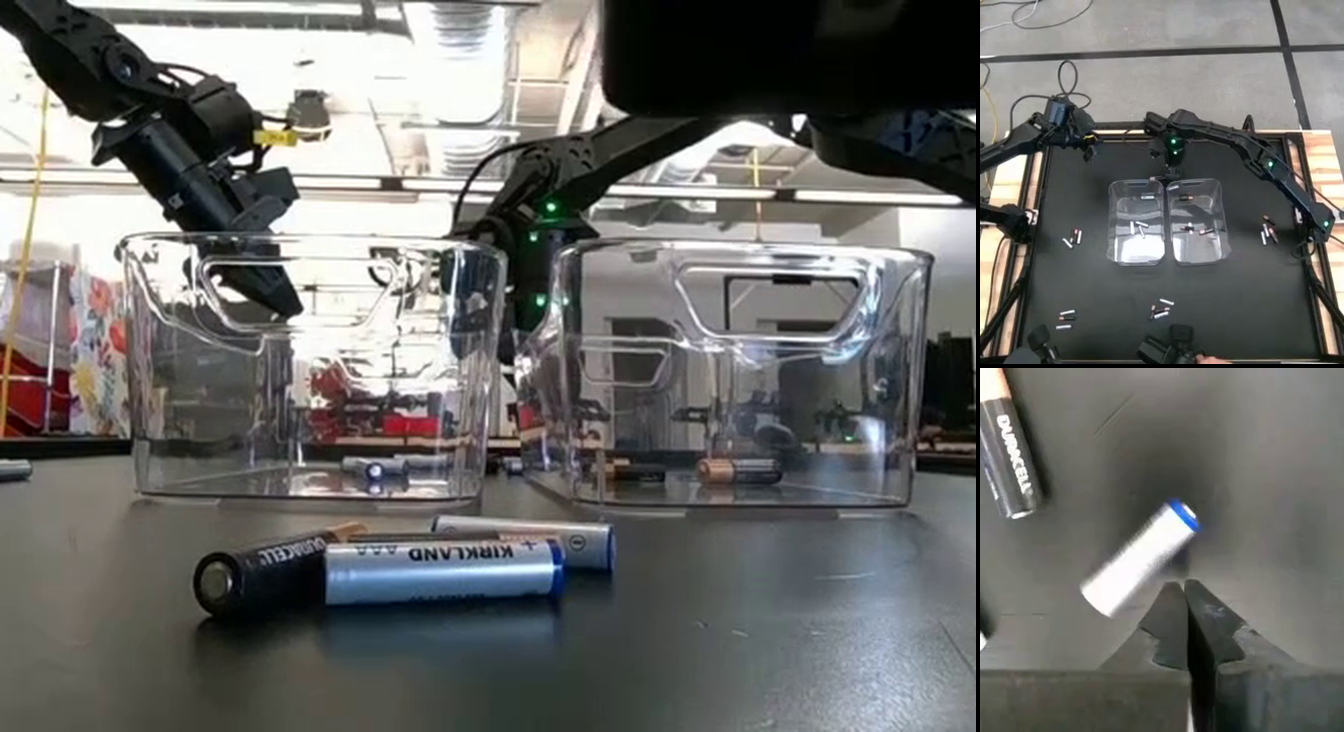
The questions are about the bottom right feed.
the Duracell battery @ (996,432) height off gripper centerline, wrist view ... 4.9 cm up.
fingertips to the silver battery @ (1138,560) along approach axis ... 1.0 cm.
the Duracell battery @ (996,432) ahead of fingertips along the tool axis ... 0.8 cm.
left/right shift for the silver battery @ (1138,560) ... 1.1 cm left.
